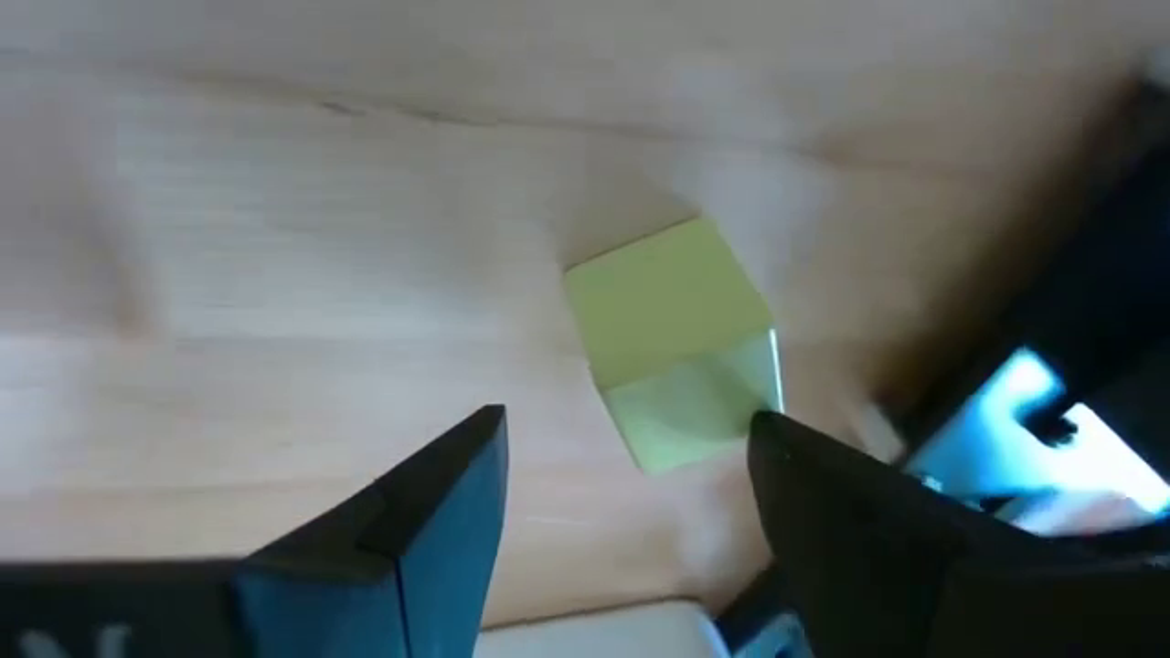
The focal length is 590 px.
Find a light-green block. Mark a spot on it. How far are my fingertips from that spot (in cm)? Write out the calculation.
Where the fingertips would meet: at (645, 429), depth ~ 10.9 cm
Light-green block: at (668, 304), depth ~ 9.9 cm
Ahead = object depth - fingertip depth = 9.9 - 10.9 = -1.0 cm
Right of the fingertips ~ 0.3 cm
Down from the fingertips ~ -2.2 cm
Total distance = sqrt(ahead**2 + right**2 + down**2) = sqrt((-1.0)**2 + 0.3**2 + (-2.2)**2) = 2.4 cm
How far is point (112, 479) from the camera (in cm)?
12.6
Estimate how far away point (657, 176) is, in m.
0.095
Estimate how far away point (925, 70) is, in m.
0.092
